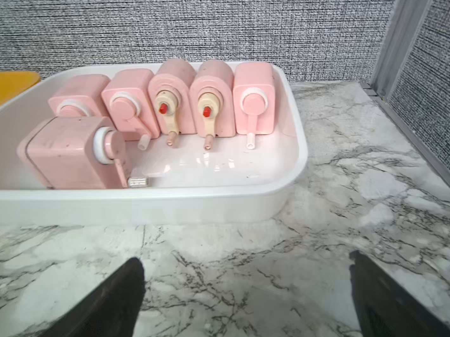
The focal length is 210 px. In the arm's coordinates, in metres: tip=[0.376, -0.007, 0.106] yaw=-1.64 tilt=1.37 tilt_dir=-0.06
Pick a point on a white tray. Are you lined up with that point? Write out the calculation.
White tray: at (218, 194)
Where the gripper would land if it went straight down: (251, 335)
Offset right in the image ≈ -0.021 m
Offset up in the image ≈ 0.062 m
Image right, in the arm's axes = (cos(yaw), sin(yaw)) = (cos(-1.64), sin(-1.64)) = (-0.069, -0.998)
Image up, in the arm's axes = (-sin(yaw), cos(yaw)) = (0.998, -0.069)
Move = offset right × image right + offset up × image up = -0.021 × (-0.069, -0.998) + 0.062 × (0.998, -0.069) = (0.063, 0.017) m
Goal = tip + move = (0.376, -0.007) + (0.063, 0.017) = (0.439, 0.010) m
Length of the move = √(0.063² + 0.017²) = 0.065 m
Lined up (within 0.02 m)? 0.065 ≥ 0.02, so no
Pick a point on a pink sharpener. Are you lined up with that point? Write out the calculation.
Pink sharpener: at (72, 150)
Where the gripper would land if it went straight down: (251, 335)
Offset right in the image ≈ -0.157 m
Offset up in the image ≈ 0.104 m
Image right, in the arm's axes = (cos(yaw), sin(yaw)) = (cos(-1.64), sin(-1.64)) = (-0.069, -0.998)
Image up, in the arm's axes = (-sin(yaw), cos(yaw)) = (0.998, -0.069)
Move = offset right × image right + offset up × image up = -0.157 × (-0.069, -0.998) + 0.104 × (0.998, -0.069) = (0.115, 0.150) m
Goal = tip + move = (0.376, -0.007) + (0.115, 0.150) = (0.491, 0.143) m
Length of the move = √(0.115² + 0.150²) = 0.189 m
Lined up (within 0.02 m)? 0.189 ≥ 0.02, so no
